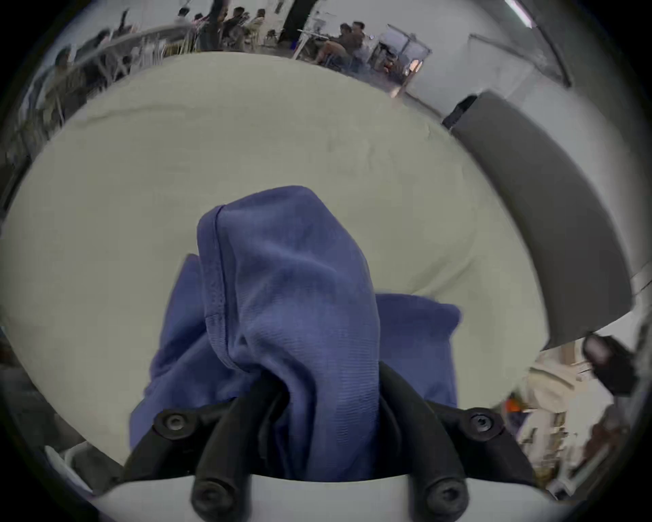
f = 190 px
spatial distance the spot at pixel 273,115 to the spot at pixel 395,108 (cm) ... 66
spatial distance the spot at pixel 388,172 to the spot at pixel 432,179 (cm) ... 14
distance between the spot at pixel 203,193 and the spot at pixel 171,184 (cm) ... 5
